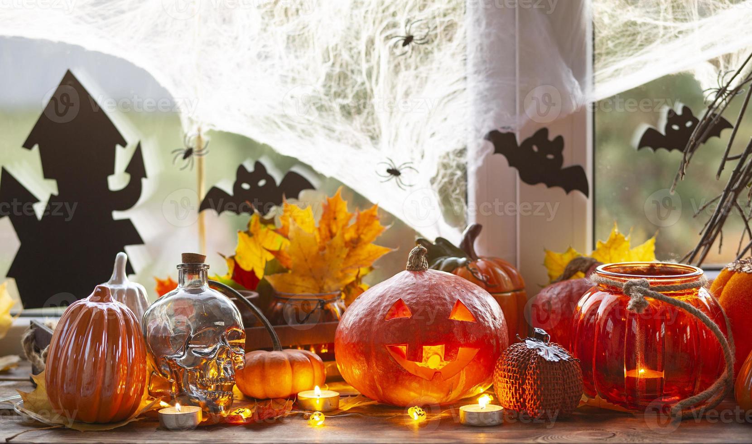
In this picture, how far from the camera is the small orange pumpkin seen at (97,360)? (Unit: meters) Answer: The small orange pumpkin seen at (97,360) sits about 0.881 m away.
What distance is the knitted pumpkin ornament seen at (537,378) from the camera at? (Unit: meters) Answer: It's 0.903 m away.
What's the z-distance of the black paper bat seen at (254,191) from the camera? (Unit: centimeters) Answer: The camera is 119.5 cm from the black paper bat seen at (254,191).
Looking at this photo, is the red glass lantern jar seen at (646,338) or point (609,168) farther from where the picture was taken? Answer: Point (609,168) is the more distant one.
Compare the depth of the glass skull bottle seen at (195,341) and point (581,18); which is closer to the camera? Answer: The glass skull bottle seen at (195,341), by the look of it.
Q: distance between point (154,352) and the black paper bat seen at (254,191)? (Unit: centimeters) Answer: About 30.8 cm.
